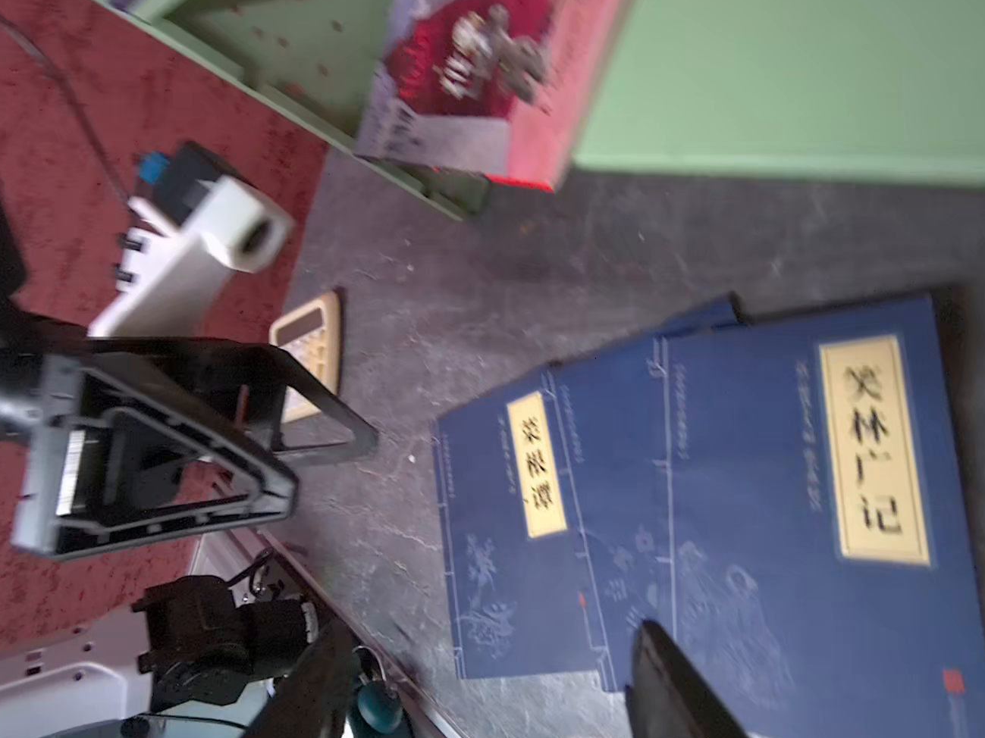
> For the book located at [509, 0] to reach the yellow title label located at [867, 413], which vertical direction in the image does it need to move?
down
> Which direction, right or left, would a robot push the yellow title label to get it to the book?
left
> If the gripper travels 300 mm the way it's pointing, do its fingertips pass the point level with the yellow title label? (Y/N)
Y
